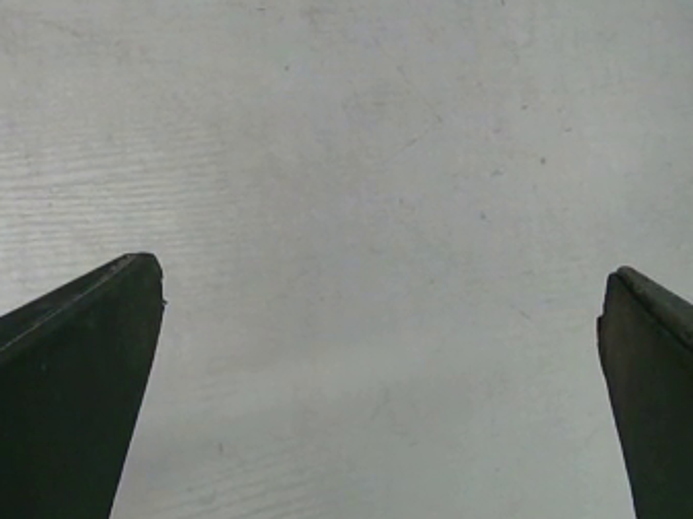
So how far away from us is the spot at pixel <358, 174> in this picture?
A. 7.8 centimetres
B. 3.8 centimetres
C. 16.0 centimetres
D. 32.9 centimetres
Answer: D.
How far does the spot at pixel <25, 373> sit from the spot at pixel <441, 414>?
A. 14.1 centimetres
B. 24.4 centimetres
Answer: B.
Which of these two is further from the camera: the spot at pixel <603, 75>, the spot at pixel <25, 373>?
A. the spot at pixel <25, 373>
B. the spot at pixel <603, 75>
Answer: B.
